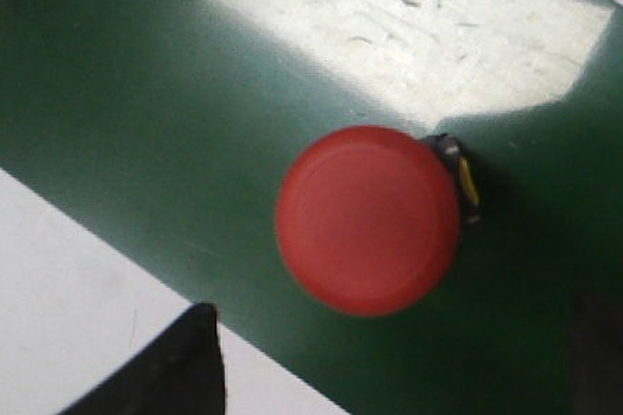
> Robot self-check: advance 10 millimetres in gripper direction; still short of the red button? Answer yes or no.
Yes
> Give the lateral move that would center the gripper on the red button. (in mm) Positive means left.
7
